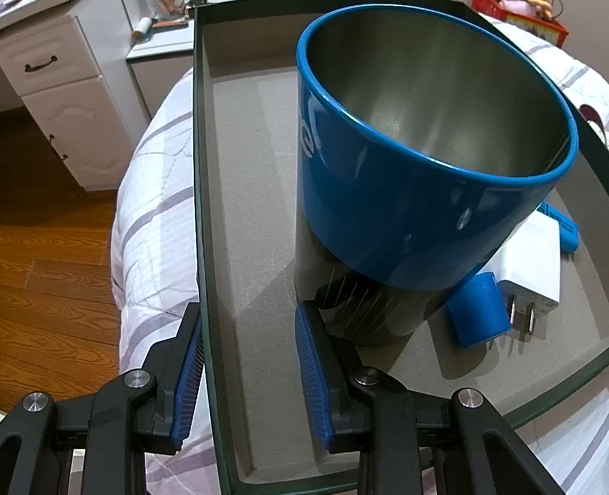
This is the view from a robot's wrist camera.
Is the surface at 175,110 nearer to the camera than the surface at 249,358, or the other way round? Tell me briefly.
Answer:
The surface at 249,358 is closer.
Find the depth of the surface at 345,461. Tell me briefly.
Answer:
Somewhere near 119 millimetres.
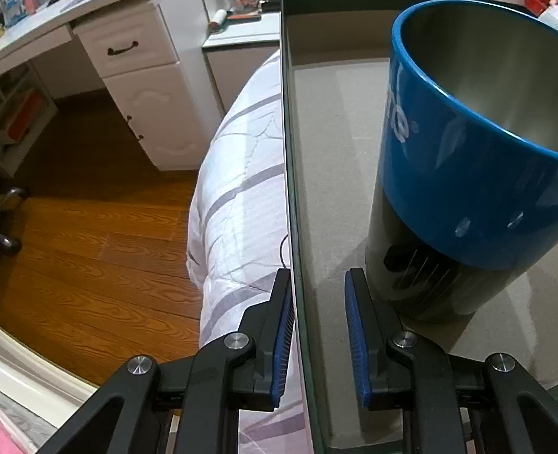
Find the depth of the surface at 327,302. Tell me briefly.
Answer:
Somewhere near 143 millimetres.
